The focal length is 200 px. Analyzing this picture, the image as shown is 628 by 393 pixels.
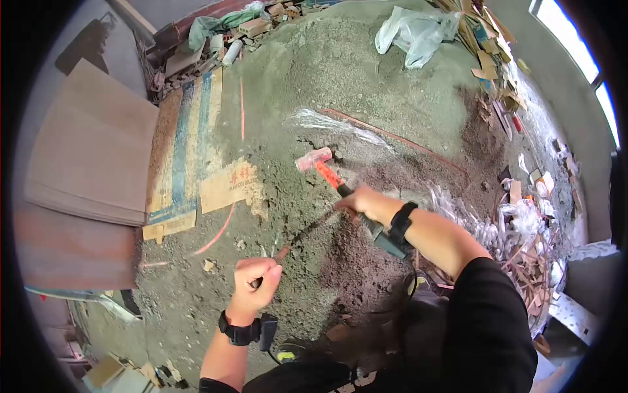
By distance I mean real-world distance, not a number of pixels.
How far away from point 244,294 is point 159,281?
0.870 m

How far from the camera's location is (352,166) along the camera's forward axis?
617 mm

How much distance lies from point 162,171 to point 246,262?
95.7 cm

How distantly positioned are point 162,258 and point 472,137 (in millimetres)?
1509

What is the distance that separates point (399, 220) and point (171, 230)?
90.1 cm

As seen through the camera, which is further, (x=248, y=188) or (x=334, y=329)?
(x=248, y=188)

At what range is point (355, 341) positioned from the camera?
0.554 metres

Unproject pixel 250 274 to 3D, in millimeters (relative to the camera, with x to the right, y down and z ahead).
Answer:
(-89, 98, 241)

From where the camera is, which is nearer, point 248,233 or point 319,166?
point 319,166

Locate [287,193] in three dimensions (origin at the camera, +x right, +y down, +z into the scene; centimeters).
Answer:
(-10.3, -1.9, 66.1)

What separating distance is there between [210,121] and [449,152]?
3.623 ft

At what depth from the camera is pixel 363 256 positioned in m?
0.579

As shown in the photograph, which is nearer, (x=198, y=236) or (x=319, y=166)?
(x=319, y=166)

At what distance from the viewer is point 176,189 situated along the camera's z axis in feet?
2.579

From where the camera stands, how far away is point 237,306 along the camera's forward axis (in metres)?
0.245

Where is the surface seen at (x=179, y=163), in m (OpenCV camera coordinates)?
(-0.697, -0.182, 0.818)

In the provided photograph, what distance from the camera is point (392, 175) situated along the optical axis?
2.038 feet

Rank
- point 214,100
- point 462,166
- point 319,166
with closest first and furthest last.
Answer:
point 319,166, point 462,166, point 214,100

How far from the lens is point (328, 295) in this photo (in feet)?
1.900

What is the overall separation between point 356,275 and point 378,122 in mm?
548

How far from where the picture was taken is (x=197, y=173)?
2.556 feet

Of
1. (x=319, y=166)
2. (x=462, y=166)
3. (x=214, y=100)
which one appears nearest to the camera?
(x=319, y=166)

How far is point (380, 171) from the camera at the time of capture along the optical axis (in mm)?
623
